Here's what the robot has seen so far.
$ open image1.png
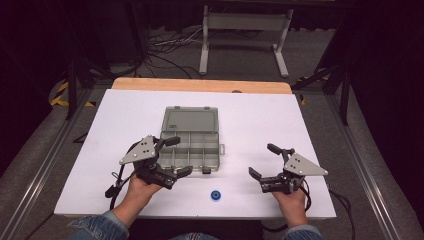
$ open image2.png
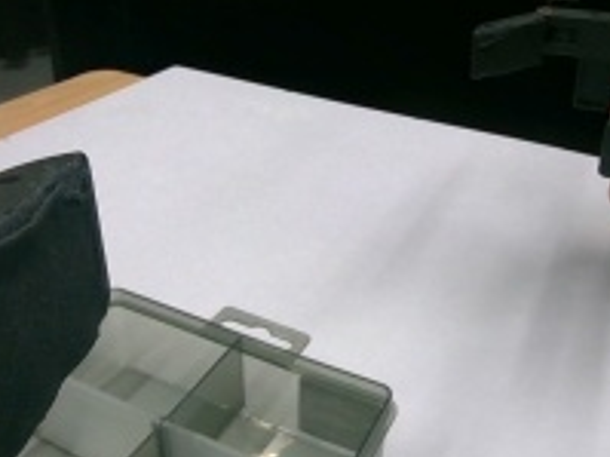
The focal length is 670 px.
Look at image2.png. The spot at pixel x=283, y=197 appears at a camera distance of 44.2 centimeters.
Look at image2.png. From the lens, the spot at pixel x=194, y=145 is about 51.0 centimeters away.
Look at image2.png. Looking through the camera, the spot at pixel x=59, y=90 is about 64.2 centimeters away.
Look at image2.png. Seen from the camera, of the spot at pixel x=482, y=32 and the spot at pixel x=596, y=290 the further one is the spot at pixel x=596, y=290.
